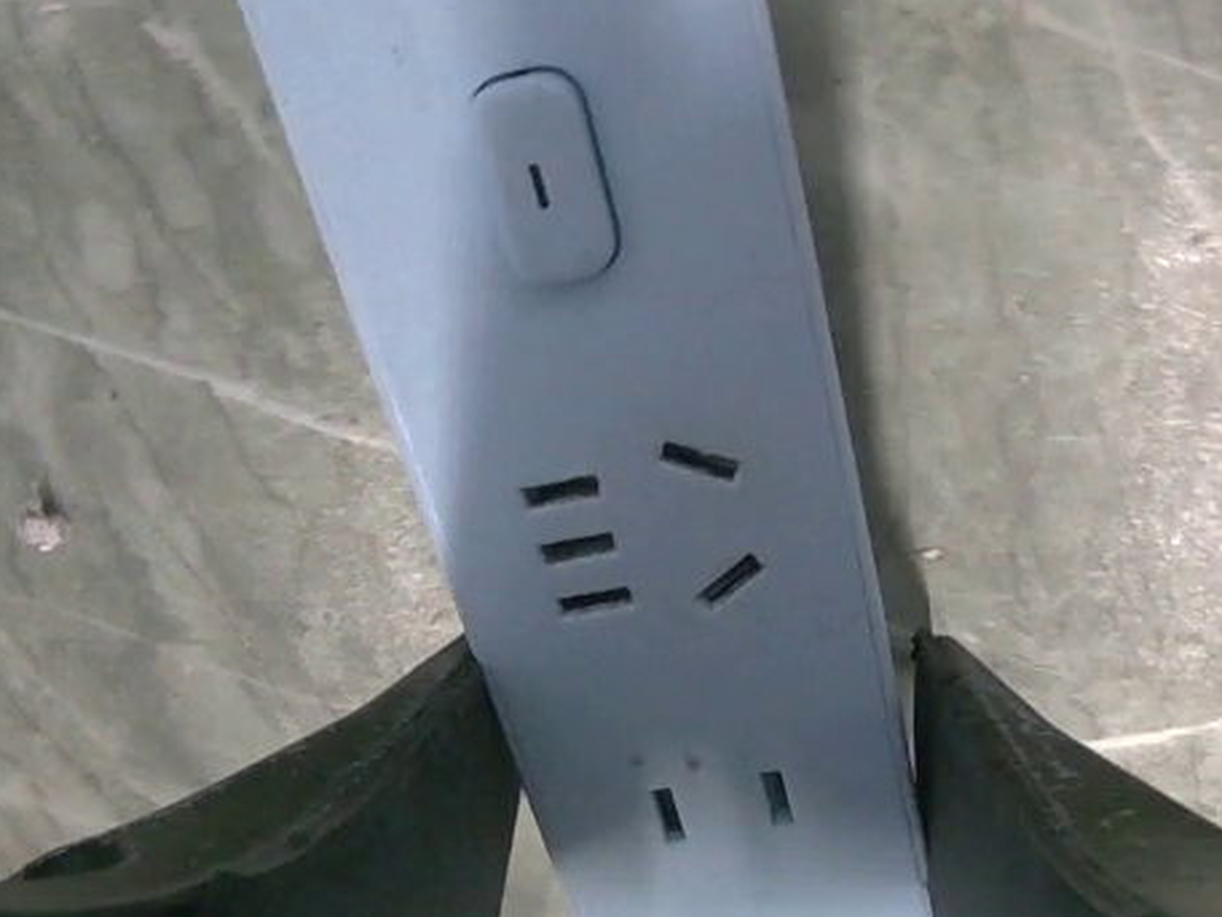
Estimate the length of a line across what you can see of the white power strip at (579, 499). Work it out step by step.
Actual size: about 4.3 cm
Endpoints: (431, 530), (849, 445)
Size in the image = sqrt((849 - 431)^2 + (530 - 445)^2) = 427 px
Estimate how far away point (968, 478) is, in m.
0.14
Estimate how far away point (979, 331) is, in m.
0.14
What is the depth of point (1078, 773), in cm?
9.6
